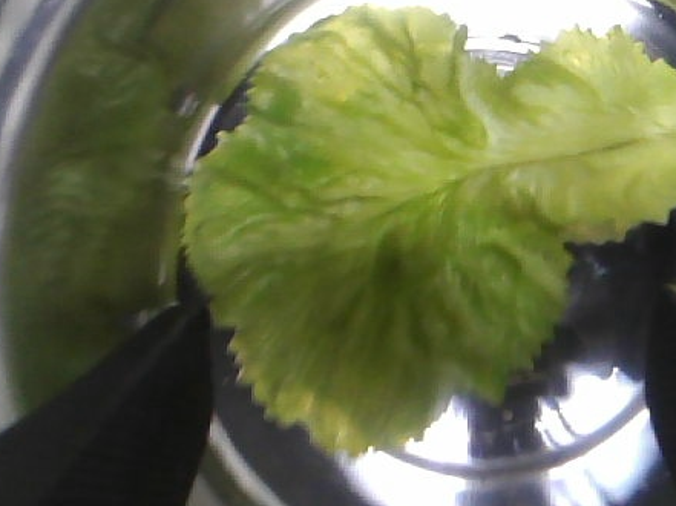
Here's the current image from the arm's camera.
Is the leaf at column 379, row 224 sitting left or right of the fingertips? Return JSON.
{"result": "left"}
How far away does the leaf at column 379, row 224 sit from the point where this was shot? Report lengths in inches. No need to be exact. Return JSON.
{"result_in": 9}
